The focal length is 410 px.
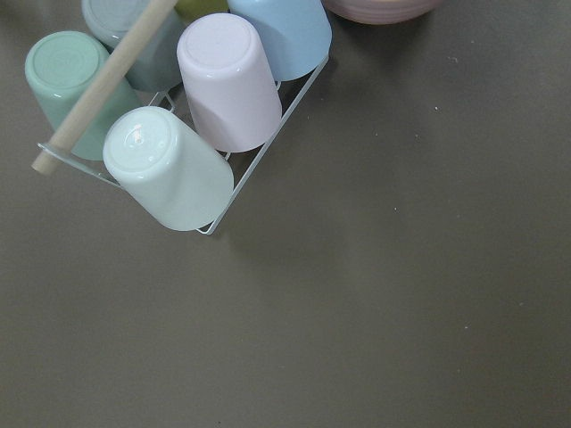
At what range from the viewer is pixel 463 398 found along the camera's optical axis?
1.231ft

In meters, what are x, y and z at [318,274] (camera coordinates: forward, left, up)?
(0.403, -0.032, -0.056)

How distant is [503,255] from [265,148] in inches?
9.89

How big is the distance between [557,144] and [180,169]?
1.171 ft

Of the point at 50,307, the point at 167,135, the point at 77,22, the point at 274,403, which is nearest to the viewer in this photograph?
the point at 167,135

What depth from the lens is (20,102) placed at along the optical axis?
18.06 inches

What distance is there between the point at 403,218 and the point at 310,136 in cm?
12.4

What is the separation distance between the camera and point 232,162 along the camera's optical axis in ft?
1.40

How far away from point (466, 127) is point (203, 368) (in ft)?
1.15

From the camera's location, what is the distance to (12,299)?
0.43m

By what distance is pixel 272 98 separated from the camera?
12.48 inches

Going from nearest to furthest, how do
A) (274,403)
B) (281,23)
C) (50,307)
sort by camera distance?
(281,23) → (274,403) → (50,307)

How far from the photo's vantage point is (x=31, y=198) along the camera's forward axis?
442 mm

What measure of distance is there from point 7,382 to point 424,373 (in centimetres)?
41.0

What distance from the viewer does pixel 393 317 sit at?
0.39m

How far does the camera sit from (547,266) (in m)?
0.39

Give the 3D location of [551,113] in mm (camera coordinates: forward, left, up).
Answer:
(404, -260, 101)

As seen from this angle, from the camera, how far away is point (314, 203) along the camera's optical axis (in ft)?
1.36

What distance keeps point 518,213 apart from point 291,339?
0.812 ft

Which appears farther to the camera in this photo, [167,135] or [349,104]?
[349,104]

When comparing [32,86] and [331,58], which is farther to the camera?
[331,58]

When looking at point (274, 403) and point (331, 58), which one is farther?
point (331, 58)

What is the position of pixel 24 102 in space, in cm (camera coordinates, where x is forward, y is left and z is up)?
(45.8, 29.0, 12.6)
